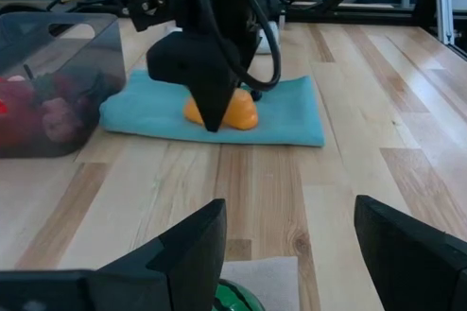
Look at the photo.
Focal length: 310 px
gripper to the toy watermelon at (237,309) move?? left right up down fwd back
[A] 0.019 m to the left, 0.044 m down and 0.003 m back [B] 0.019 m to the left, 0.044 m up and 0.003 m back
-> A
